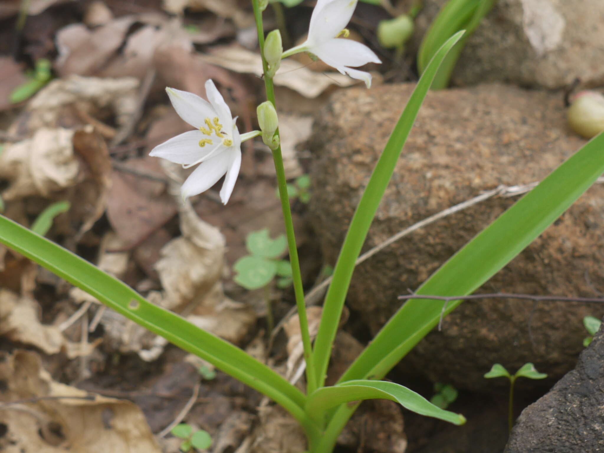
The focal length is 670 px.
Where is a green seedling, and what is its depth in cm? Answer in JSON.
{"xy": [264, 266], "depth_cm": 27.5}
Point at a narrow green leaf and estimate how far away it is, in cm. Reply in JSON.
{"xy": [369, 215], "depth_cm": 21.2}
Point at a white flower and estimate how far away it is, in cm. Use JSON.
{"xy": [205, 141], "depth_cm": 18.8}
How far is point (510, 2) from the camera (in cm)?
29.8
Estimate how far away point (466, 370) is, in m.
0.246
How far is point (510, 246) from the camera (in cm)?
20.8
